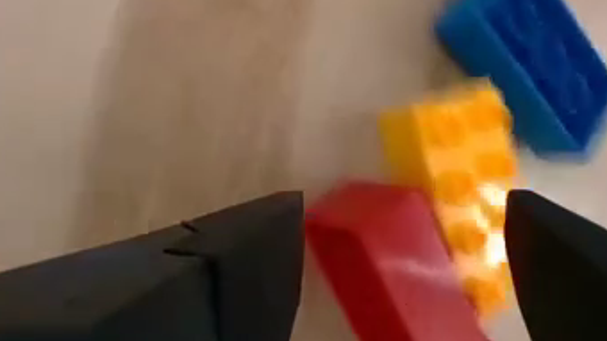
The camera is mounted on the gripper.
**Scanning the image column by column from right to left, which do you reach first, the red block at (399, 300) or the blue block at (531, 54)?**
the blue block

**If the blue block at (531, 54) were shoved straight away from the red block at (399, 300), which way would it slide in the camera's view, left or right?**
right

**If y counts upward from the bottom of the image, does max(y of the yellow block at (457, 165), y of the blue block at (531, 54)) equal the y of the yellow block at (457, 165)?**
no

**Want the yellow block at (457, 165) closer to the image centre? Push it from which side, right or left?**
right

